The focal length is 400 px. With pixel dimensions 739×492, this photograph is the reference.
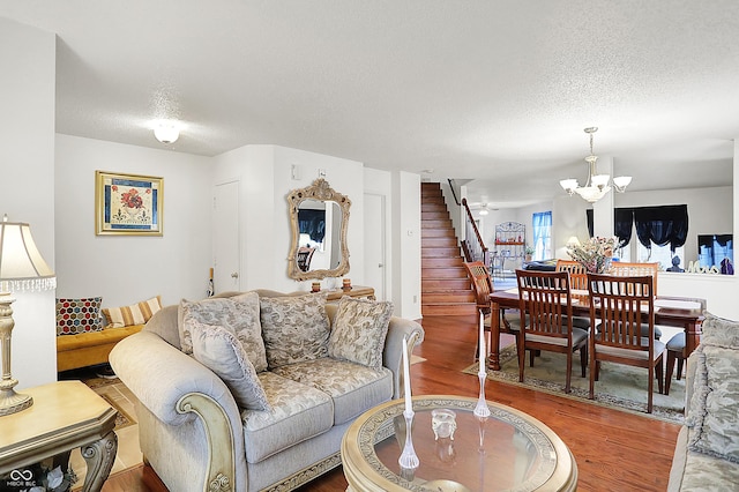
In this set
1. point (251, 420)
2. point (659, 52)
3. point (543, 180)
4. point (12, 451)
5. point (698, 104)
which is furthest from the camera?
point (543, 180)

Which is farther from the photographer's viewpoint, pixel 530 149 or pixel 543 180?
pixel 543 180

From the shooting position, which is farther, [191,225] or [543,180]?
[543,180]

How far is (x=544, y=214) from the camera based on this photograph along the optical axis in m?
12.8

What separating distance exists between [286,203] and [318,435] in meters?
2.94

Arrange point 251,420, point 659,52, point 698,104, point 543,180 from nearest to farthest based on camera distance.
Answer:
point 251,420 → point 659,52 → point 698,104 → point 543,180

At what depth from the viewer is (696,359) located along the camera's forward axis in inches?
68.0

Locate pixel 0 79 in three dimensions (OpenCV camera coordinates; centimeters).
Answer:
(-174, -79, 190)

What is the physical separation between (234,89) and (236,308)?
1.54 m

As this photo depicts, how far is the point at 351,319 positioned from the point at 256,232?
7.22ft

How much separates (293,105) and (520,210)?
40.0 feet

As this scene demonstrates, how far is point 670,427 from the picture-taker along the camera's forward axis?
2748 millimetres

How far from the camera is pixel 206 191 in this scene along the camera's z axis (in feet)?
16.5

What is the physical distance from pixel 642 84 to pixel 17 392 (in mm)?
4041

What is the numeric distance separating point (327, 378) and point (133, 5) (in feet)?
6.90

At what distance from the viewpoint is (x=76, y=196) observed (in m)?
4.10

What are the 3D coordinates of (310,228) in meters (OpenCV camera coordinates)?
(-0.71, -0.21, 4.81)

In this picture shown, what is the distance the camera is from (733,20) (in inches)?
76.1

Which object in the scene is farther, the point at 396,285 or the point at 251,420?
the point at 396,285

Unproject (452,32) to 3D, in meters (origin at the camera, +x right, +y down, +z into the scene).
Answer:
(0.43, -1.10, 2.07)

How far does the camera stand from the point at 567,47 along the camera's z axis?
2234 millimetres

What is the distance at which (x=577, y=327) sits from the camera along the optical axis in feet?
12.9

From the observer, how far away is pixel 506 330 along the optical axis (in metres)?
3.90
